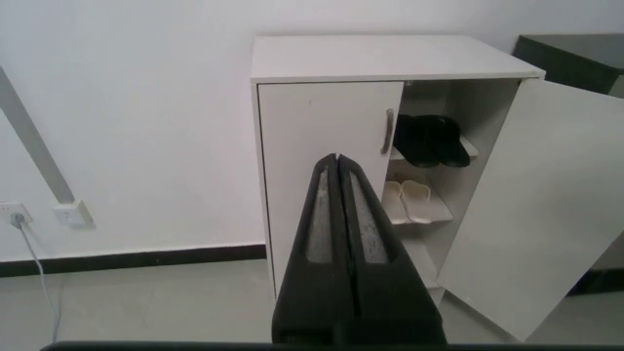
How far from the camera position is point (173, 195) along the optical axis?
919 mm

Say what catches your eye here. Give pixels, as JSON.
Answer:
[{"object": "closed door", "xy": [327, 146]}]

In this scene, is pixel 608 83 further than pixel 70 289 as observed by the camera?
No

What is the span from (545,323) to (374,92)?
0.978 meters

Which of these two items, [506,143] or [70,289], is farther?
[70,289]

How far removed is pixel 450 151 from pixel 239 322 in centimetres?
75.8

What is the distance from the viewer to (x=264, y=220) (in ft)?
2.079

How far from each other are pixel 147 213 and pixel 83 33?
1.629 feet

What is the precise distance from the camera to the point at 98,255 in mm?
1021

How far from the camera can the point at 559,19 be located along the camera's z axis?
0.758m

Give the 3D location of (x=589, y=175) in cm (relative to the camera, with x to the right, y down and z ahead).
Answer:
(47.4, -0.5, 54.5)

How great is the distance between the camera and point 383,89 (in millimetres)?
513

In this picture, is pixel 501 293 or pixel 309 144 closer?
pixel 309 144

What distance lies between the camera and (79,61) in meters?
0.683

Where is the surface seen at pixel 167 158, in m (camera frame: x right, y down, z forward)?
(-0.383, -0.055, 0.845)

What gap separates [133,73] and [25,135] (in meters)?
0.306

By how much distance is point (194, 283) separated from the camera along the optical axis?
103.9 centimetres

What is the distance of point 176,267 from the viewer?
1.080 metres
